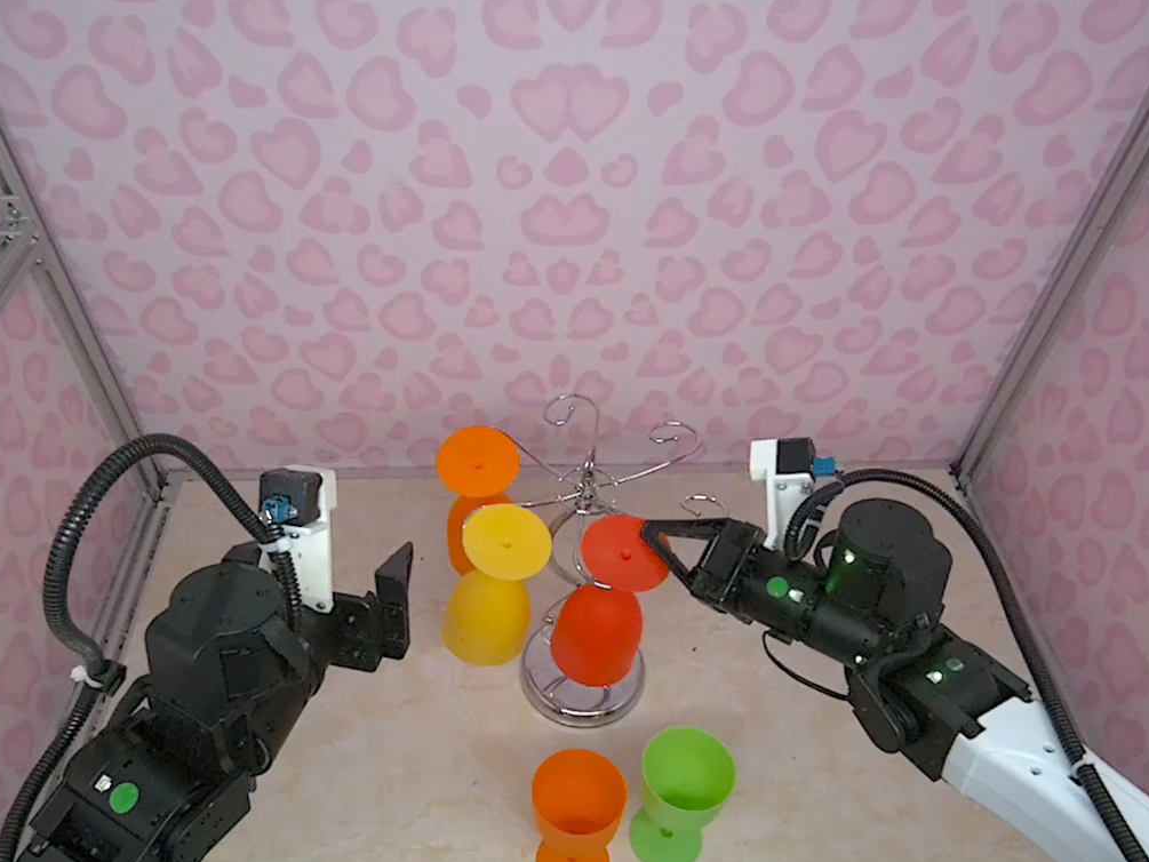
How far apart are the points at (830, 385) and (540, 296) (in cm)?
41.8
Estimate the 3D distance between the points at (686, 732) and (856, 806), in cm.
27.3
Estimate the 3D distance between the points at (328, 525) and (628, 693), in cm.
53.8
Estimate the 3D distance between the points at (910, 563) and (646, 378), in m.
0.664
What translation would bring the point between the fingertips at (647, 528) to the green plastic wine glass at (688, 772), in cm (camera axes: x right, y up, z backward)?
5.7, -23.2, -11.3
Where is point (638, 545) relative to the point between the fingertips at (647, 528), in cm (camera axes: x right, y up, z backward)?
-0.9, -1.4, 0.8
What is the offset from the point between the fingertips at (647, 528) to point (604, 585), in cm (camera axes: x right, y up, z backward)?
-3.9, -4.6, 3.2
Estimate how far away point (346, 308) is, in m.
1.061
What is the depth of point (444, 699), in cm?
99.9
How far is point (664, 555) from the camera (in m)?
0.688
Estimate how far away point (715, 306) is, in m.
1.071
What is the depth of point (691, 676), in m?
1.023
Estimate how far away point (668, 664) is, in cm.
102.5
